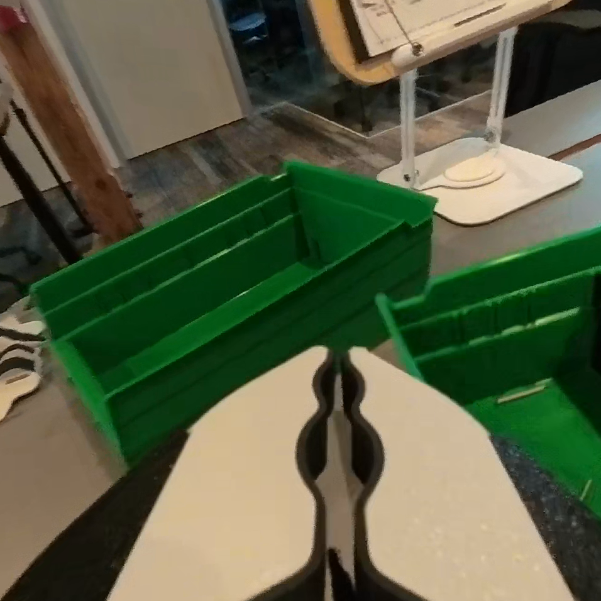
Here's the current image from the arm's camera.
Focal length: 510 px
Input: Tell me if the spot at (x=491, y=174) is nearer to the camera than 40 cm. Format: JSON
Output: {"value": false}
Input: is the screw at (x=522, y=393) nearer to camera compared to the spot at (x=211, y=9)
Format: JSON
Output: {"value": true}
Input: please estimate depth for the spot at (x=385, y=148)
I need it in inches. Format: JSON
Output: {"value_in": 110.7}
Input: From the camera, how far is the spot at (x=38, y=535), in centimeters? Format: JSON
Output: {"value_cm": 35.6}
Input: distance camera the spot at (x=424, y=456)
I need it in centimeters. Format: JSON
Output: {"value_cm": 8.6}
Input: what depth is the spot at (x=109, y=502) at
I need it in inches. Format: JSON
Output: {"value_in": 3.1}
